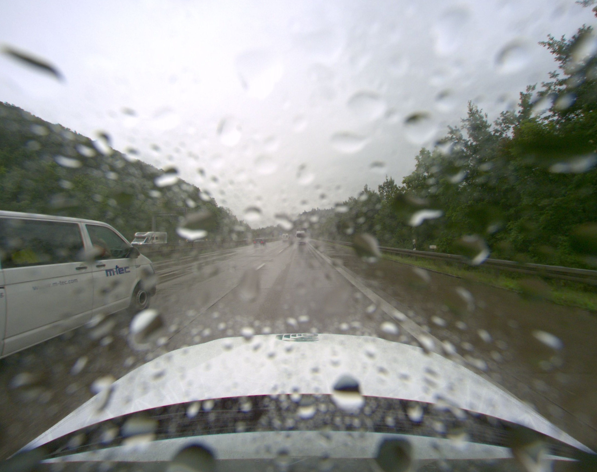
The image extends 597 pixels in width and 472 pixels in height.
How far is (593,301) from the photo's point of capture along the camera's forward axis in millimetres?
5307

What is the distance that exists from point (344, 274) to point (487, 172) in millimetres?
14050

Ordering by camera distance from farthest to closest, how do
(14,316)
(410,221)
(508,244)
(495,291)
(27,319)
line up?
(410,221) > (508,244) > (495,291) > (27,319) > (14,316)

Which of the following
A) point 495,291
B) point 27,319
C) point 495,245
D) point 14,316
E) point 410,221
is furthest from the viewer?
point 410,221

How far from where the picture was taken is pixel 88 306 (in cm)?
392

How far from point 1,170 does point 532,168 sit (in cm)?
5584

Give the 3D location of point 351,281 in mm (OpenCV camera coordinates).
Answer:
(1757, 1508, 8781)

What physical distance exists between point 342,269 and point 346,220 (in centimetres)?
4826

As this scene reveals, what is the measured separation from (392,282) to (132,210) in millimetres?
65369

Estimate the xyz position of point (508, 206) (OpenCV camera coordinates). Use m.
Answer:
(12.72, -1.76, 16.13)

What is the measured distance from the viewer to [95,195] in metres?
50.1

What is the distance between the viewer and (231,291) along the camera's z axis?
7297 millimetres

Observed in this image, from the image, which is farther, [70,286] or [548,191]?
[548,191]

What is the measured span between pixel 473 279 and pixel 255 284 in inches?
277

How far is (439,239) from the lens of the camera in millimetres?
18340

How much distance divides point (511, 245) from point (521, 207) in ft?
8.94

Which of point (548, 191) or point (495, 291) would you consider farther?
point (548, 191)

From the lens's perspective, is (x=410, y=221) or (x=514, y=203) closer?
(x=514, y=203)

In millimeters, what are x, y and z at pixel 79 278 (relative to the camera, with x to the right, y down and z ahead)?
(-3213, 620, 3788)

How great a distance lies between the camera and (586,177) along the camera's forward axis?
31.8 ft

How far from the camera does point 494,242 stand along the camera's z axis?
14237mm

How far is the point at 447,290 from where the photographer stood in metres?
7.09

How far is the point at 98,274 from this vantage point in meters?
4.16
